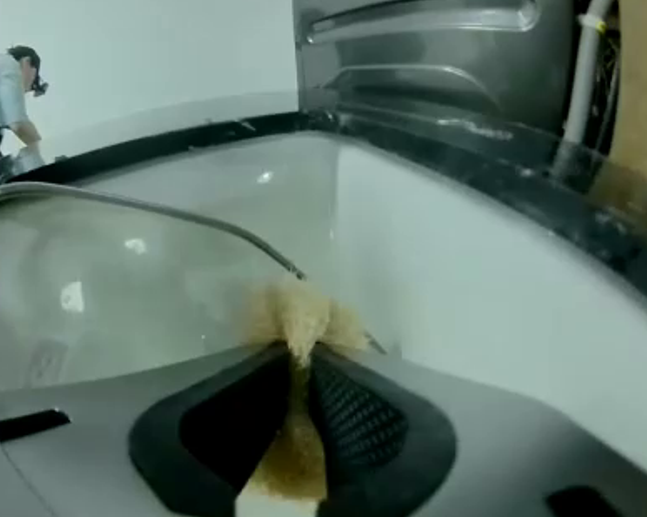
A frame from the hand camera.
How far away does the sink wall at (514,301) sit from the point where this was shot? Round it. 9 cm
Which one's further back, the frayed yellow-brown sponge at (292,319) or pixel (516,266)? The frayed yellow-brown sponge at (292,319)
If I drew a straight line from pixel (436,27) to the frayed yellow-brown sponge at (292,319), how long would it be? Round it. 38 cm
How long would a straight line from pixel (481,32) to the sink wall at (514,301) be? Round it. 32 cm
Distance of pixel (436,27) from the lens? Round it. 24 cm
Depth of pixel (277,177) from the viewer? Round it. 15 cm
